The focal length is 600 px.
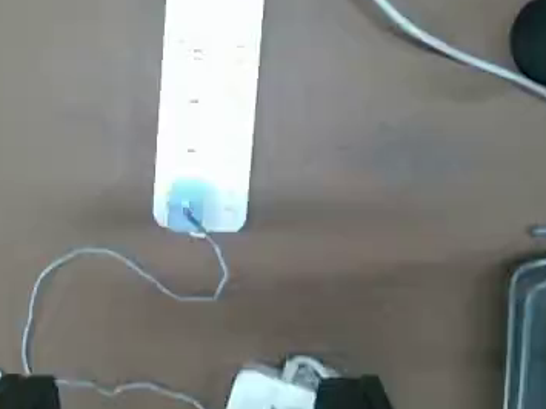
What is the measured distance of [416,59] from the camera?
1.740 feet

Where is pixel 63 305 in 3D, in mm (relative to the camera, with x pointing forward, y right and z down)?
(528, -190, 92)

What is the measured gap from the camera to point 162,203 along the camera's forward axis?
511 mm

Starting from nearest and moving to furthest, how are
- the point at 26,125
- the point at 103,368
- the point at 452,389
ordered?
the point at 26,125, the point at 103,368, the point at 452,389

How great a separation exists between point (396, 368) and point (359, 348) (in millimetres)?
41

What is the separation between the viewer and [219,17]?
490 millimetres

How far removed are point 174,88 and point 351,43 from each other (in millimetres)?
159

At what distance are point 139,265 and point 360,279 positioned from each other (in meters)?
0.203

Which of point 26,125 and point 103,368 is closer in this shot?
point 26,125

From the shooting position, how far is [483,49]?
1.756 feet

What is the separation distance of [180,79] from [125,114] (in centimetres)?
6.0

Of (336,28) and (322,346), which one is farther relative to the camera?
(322,346)

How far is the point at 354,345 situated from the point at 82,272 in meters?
0.260

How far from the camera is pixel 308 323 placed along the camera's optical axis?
556mm

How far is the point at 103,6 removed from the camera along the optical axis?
19.47 inches

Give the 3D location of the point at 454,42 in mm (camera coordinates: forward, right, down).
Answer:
(531, 158, -142)

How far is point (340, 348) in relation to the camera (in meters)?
0.563

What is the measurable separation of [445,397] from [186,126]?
1.162ft

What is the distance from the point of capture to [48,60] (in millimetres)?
496

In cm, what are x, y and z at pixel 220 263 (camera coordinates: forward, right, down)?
(53.9, -4.8, 5.4)

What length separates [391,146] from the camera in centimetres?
54.0

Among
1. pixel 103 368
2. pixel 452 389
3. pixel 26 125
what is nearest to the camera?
pixel 26 125

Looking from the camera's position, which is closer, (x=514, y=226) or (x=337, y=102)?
(x=337, y=102)
